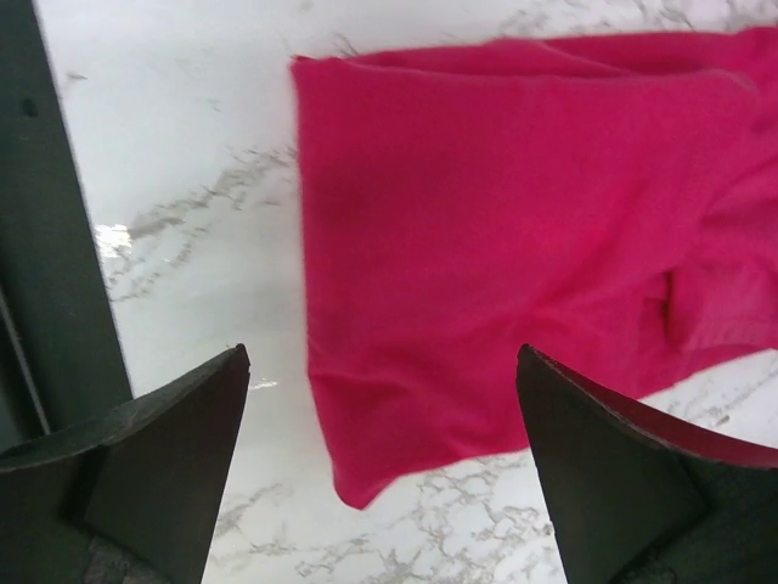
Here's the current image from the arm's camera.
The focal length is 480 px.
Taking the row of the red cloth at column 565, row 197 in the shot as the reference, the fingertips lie below it.
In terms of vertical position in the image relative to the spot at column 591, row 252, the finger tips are further down.
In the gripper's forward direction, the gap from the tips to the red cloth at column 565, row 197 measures 3.1 in.
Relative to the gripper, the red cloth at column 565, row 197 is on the right.
